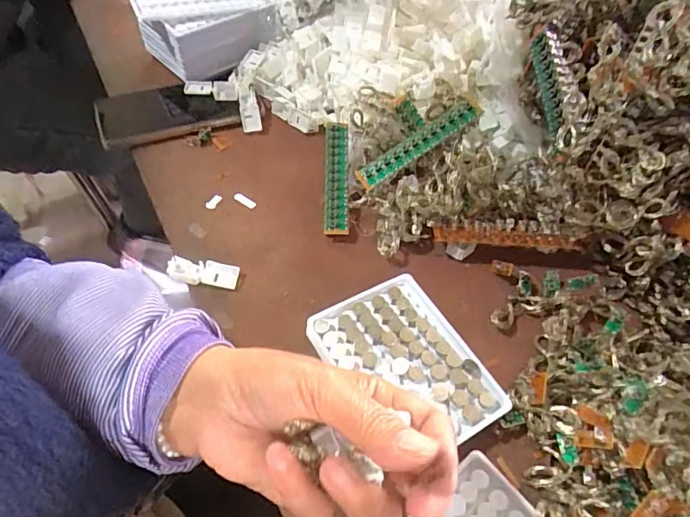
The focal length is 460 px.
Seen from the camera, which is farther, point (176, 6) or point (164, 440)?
point (176, 6)

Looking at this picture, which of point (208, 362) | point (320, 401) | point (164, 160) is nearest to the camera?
point (320, 401)

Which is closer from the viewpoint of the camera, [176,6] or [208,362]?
[208,362]

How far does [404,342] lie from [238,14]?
43.3cm

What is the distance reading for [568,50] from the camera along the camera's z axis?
434 millimetres

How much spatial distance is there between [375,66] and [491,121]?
5.42 inches

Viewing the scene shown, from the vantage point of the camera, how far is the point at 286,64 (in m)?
0.56

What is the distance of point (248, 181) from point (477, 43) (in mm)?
289

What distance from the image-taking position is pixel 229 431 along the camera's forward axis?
0.772ft

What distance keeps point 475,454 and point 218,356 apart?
0.604 ft

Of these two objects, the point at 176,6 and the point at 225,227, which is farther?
the point at 176,6

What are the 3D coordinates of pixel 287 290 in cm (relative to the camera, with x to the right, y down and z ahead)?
(-4.7, 2.7, 38.1)

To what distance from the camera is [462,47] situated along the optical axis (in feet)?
1.67

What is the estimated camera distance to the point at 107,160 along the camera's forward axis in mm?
818

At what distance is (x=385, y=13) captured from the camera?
509 millimetres

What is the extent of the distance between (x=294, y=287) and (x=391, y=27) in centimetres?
31.6

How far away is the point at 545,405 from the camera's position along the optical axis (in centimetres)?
31.2

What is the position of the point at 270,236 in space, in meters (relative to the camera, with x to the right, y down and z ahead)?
(-0.068, -0.020, 0.426)

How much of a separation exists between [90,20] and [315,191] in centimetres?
49.4

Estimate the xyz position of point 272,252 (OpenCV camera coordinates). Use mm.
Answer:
(-64, -5, 414)

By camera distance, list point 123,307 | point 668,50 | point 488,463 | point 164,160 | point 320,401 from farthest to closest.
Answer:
point 164,160
point 668,50
point 488,463
point 123,307
point 320,401

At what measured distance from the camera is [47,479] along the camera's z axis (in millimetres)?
215

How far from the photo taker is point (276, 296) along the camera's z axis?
0.38 m
